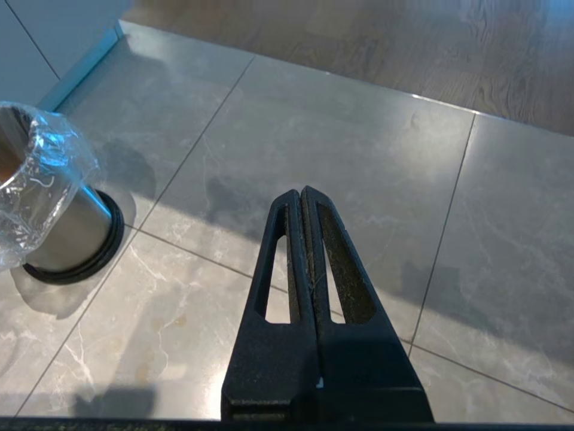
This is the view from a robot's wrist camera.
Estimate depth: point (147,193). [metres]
0.835 metres
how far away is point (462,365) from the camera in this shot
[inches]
25.9 inches
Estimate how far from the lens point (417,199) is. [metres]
0.812 metres
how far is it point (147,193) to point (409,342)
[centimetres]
60.6 centimetres
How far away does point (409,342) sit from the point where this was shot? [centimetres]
67.6 centimetres
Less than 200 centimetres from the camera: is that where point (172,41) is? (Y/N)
Y
